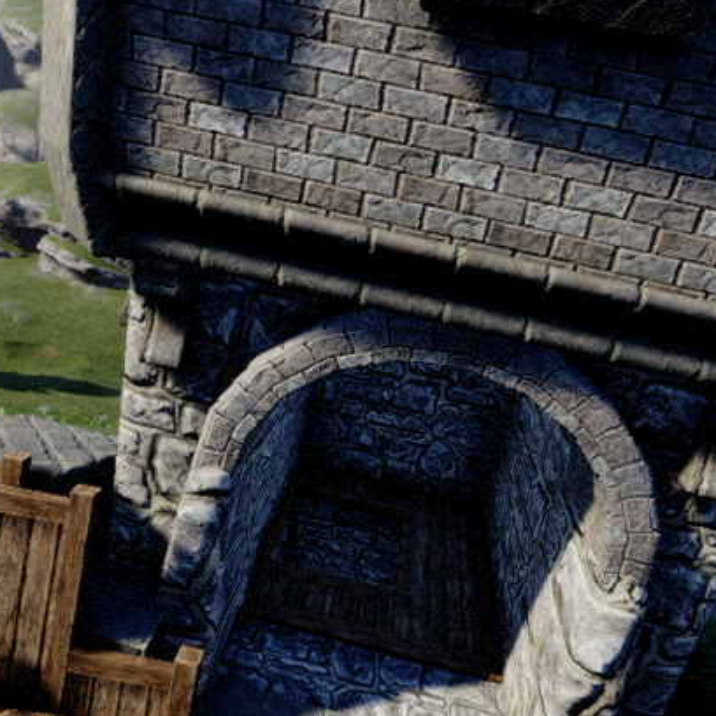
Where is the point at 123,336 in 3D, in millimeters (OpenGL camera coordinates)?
(-19430, 1982, -47030)

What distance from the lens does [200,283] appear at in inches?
161

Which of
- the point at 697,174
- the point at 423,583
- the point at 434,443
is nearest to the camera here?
the point at 697,174

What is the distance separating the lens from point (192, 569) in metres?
4.57

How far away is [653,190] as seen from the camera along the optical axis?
9.92ft

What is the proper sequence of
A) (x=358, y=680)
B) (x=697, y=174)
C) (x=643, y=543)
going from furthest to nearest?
(x=358, y=680), (x=643, y=543), (x=697, y=174)

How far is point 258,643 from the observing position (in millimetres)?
5945

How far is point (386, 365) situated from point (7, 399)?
3158 cm

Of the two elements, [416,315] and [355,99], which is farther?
[416,315]

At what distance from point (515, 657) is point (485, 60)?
541 cm

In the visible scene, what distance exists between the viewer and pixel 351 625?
6.27 metres

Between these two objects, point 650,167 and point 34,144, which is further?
point 34,144

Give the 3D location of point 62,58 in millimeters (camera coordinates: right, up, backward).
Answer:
(-1740, 1768, -3213)

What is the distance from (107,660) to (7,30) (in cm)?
9278

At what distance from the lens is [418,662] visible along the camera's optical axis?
6.09 meters

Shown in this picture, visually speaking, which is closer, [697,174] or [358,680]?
[697,174]

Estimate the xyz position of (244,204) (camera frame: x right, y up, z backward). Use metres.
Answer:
(-0.68, 0.93, -3.32)

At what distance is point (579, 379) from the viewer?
370cm

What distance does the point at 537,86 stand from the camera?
115 inches

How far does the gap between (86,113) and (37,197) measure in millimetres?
63453

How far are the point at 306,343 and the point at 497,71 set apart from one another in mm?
2049

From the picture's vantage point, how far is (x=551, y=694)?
465 cm

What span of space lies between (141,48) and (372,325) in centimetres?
216
